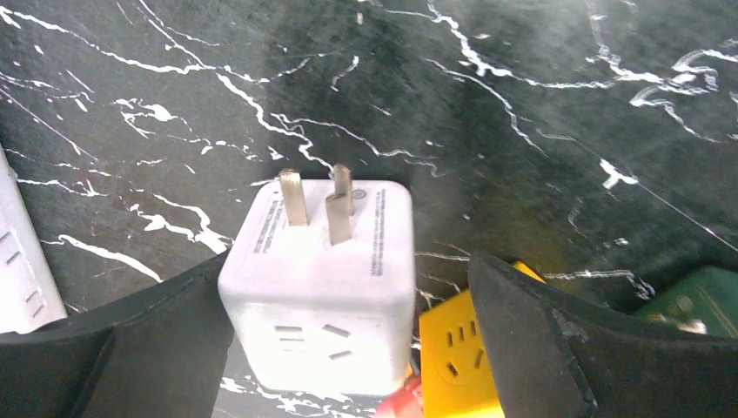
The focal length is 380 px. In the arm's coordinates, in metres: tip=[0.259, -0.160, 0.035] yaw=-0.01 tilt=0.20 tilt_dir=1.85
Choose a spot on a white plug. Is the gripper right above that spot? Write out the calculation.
White plug: at (316, 280)
Where the gripper would land: (356, 257)
Error right in the picture ≈ -0.009 m
Error up in the picture ≈ 0.025 m, after correcting for the viewing angle (in raw pixels, the point is below the landing spot)
Picture right, in the arm's axes = (cos(yaw), sin(yaw)) = (cos(-0.01), sin(-0.01)) = (1.000, -0.010)
Picture up, in the arm's axes = (-sin(yaw), cos(yaw)) = (0.010, 1.000)
Move = error right · picture right + error up · picture up = -0.009 · (1.000, -0.010) + 0.025 · (0.010, 1.000) = (-0.009, 0.025) m
New position = tip + move = (0.259, -0.160) + (-0.009, 0.025) = (0.250, -0.135) m
Length of the move = √((-0.009)² + 0.025²) = 0.027 m
Lined up (within 0.02 m)? 0.027 ≥ 0.02, so no
